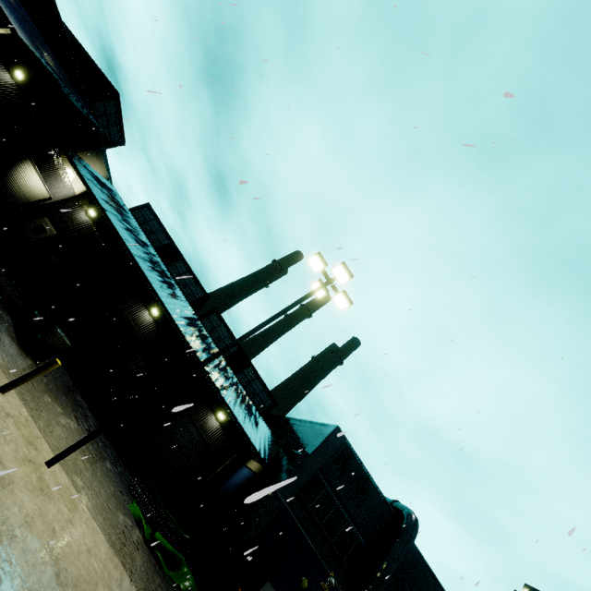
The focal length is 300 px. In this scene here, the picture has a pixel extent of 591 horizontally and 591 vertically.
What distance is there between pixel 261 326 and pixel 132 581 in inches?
300

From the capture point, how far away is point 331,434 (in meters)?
18.0

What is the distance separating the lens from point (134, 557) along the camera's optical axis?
8969 millimetres

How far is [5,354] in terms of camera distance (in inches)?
349

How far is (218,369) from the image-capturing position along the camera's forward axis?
66.6 ft

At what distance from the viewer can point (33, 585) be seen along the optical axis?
14.3 ft

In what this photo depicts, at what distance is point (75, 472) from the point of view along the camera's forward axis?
28.1 ft

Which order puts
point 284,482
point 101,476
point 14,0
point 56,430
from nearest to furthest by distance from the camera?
point 284,482, point 56,430, point 101,476, point 14,0

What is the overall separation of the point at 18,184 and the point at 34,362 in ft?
51.4

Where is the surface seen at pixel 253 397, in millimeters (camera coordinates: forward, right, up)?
(27203, -3868, -9394)

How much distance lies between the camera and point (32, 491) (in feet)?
18.8

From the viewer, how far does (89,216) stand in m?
23.1

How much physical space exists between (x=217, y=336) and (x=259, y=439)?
1096 centimetres

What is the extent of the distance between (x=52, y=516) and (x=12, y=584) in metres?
2.12

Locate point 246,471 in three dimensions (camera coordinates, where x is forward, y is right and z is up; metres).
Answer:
(20.88, -3.49, -12.43)

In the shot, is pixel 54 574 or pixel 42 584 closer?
pixel 42 584

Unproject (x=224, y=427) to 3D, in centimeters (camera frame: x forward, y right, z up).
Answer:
(2261, -541, -1007)

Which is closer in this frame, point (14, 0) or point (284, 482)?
point (284, 482)

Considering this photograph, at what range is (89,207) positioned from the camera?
76.4 feet

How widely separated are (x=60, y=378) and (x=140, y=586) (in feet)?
29.5

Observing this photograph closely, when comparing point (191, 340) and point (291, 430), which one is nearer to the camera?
point (191, 340)

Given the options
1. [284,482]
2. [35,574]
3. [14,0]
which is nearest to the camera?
[284,482]

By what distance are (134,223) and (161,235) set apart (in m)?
4.58
